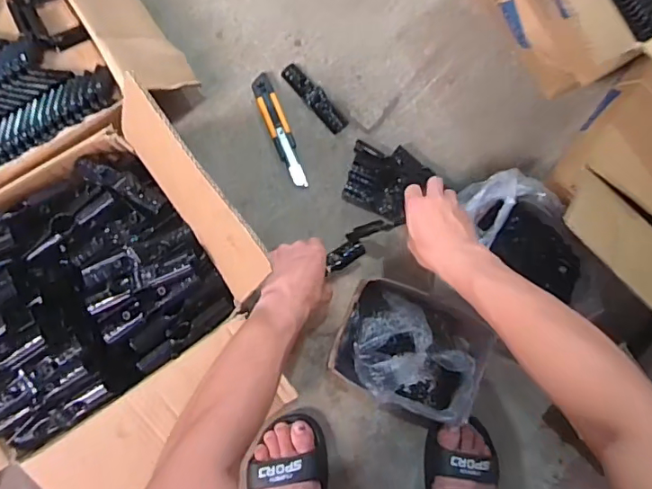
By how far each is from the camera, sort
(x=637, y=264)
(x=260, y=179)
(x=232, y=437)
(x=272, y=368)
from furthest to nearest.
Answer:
1. (x=260, y=179)
2. (x=637, y=264)
3. (x=272, y=368)
4. (x=232, y=437)

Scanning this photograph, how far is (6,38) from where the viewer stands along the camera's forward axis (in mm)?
756

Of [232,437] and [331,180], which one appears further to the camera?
[331,180]

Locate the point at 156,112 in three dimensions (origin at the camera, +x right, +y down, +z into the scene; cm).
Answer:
(-17.6, -13.7, 55.7)

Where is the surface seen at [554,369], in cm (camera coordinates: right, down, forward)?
(19.9, 10.9, 44.1)

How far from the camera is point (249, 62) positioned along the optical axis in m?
0.845

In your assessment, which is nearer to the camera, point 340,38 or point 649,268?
point 649,268

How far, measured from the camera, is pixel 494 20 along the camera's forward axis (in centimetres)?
84.7

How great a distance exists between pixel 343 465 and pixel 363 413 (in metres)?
0.079

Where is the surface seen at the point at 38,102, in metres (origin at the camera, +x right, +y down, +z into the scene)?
(-0.394, -0.196, 0.747)

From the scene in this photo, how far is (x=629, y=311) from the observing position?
74.2 cm

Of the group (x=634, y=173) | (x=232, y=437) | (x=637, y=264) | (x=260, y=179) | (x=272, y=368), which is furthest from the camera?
(x=260, y=179)

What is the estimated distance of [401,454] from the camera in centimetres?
78.8

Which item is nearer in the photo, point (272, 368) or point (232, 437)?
point (232, 437)

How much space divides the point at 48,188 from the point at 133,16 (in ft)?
0.942

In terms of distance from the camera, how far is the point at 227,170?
81.7 centimetres

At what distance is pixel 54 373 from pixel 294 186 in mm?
403

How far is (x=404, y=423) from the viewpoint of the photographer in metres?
0.791

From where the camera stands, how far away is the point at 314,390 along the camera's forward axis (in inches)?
31.35

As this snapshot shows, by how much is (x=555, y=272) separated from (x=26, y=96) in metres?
0.797

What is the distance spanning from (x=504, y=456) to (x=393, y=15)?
2.381ft

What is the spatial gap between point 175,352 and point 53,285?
0.175 metres

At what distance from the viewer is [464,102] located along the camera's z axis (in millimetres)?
847
